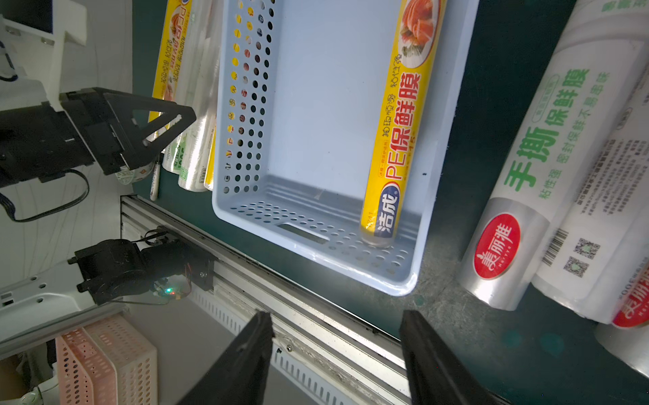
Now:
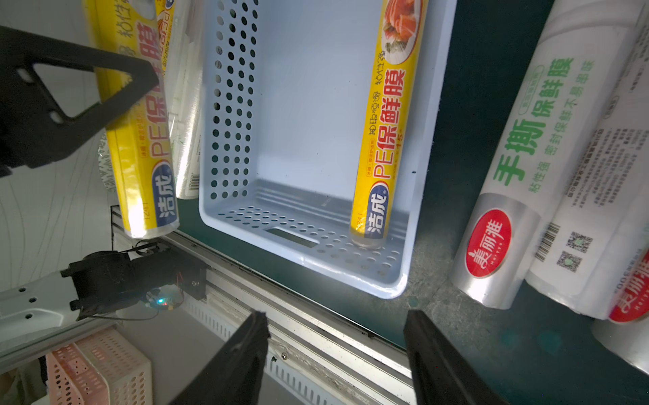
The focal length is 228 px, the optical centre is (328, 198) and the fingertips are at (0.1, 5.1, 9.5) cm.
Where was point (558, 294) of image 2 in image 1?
[564, 298]
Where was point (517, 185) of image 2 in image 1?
[528, 191]
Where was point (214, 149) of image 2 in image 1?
[228, 145]
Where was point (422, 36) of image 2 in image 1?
[438, 42]
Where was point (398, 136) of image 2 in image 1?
[411, 138]
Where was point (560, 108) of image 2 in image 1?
[574, 118]
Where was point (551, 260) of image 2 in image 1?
[558, 265]
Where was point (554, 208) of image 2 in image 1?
[563, 215]
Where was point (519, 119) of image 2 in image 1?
[532, 127]
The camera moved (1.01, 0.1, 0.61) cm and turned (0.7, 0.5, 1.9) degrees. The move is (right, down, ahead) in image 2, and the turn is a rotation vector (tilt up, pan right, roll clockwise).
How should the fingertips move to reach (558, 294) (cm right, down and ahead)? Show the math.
Match in image 1: (564, 298)
Lens distortion: small
With the camera's turn undone = (564, 298) rotated by (-0.7, -0.5, -1.9) degrees = (564, 293)
Shift in x = 564 - 558 = 6 px, too small to triangulate
Depth ≈ 15.4 cm
Right of the camera ≈ 15.6 cm
Down from the camera ≈ 6.1 cm
Offset = (right, down, depth) - fingertips = (15.6, 6.1, 15.4) - (0.1, 5.1, 9.5) = (15.5, 1.0, 5.9) cm
Would the fingertips close on that exact spot? no
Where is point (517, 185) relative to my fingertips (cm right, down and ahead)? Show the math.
Match in image 1: (528, 191)
Lens distortion: small
With the camera's turn undone = (528, 191) rotated by (-0.7, -0.5, -1.9) degrees = (524, 187)
Shift in x = 524 - 517 = 7 px, too small to triangulate
Depth ≈ 16.3 cm
Right of the camera = (x - centre x) · depth / focal length = (517 - 328) · 16.3 / 228 = 13.5 cm
Down from the camera = (y - centre y) · depth / focal length = (185 - 198) · 16.3 / 228 = -0.9 cm
Offset = (right, down, depth) - fingertips = (13.5, -0.9, 16.3) - (0.1, 5.1, 9.5) = (13.4, -6.0, 6.8) cm
Would the fingertips close on that exact spot? no
